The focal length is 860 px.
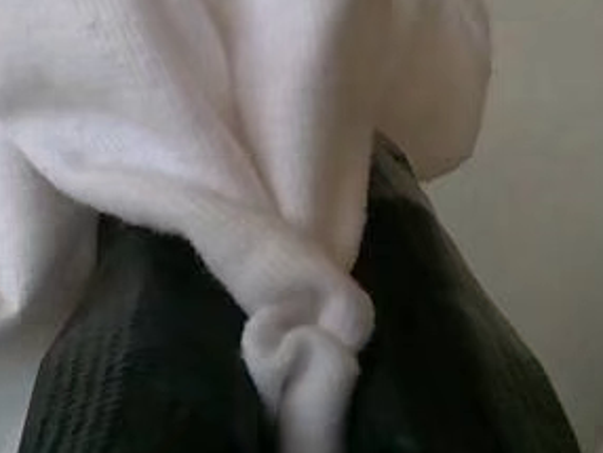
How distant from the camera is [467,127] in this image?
115 millimetres

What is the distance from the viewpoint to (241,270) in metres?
0.060

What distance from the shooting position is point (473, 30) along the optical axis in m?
0.105

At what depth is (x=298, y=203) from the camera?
64 millimetres

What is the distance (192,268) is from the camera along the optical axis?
6.2cm

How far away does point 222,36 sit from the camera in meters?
0.067

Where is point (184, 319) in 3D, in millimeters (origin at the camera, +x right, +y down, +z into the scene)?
(-8, 6, 59)

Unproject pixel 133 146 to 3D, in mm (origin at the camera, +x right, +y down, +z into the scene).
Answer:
(-13, -6, 64)

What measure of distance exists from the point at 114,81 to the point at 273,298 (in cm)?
2.0

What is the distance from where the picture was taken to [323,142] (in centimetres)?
6.5

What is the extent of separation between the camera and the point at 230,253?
6.0 cm

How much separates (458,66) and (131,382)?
61 millimetres

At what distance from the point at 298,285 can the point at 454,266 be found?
1.3 cm

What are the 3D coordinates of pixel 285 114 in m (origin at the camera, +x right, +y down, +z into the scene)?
(-0.001, -0.009, 0.065)

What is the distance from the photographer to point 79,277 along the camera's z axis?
0.225 feet
